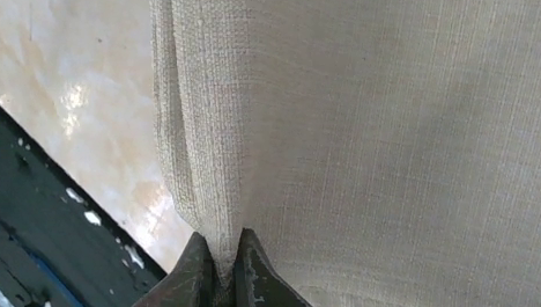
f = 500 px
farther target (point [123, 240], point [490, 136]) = point [123, 240]
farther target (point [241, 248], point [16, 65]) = point [16, 65]
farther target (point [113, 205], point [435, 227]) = point [113, 205]
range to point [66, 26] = 23.6 cm
